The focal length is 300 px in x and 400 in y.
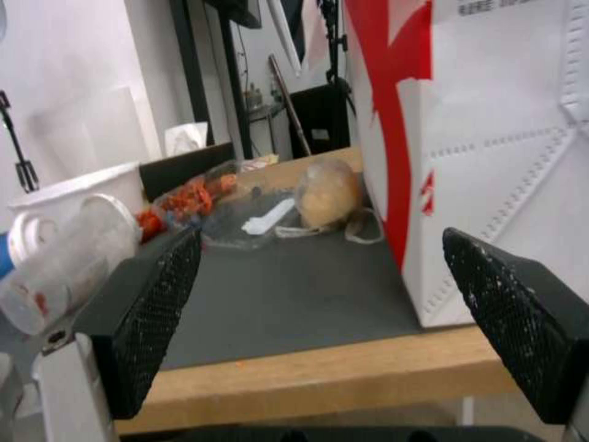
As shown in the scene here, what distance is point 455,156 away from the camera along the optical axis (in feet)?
0.578

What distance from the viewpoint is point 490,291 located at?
94mm

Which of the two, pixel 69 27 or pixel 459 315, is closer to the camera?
pixel 459 315

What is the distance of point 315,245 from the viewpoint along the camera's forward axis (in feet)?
1.218

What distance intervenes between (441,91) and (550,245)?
0.103 metres

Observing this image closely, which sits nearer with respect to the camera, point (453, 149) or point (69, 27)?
point (453, 149)

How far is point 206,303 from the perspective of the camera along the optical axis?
0.326 meters

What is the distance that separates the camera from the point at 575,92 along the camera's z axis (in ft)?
0.538

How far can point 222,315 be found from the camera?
300 millimetres

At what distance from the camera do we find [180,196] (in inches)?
22.88

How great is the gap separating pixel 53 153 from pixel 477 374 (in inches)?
44.76

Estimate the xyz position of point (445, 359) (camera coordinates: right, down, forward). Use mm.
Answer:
(94, 66, 183)

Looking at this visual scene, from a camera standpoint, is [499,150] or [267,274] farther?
[267,274]

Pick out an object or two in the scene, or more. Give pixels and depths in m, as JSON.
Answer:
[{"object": "takeout bag", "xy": [491, 153], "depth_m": 0.174}]

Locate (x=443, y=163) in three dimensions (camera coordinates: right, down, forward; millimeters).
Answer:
(90, -25, 178)

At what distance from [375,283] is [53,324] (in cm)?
38.0

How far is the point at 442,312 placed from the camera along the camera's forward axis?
20.0 centimetres
